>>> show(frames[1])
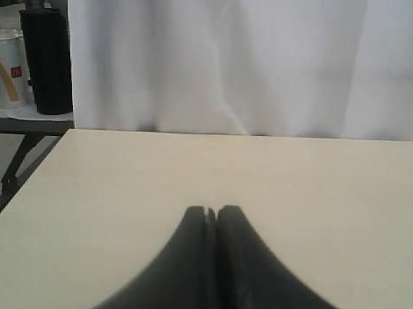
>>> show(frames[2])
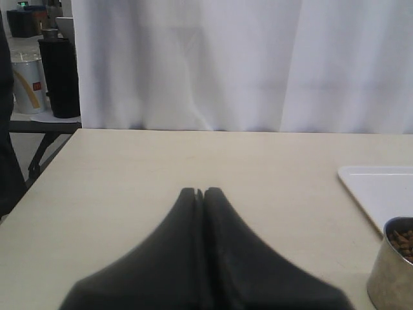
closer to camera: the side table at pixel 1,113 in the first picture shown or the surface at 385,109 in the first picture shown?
The surface at 385,109 in the first picture shown is in front.
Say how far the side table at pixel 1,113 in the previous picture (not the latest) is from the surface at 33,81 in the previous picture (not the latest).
Straight line: 8.8 cm.
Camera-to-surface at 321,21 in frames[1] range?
Approximately 59.1 cm.
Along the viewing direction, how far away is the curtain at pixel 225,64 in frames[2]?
Looks like 62.6 cm.
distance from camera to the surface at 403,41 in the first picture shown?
60.5 cm.
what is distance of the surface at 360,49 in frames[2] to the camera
It's about 63.1 cm away.
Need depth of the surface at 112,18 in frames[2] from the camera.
I'd estimate 57.5 cm.
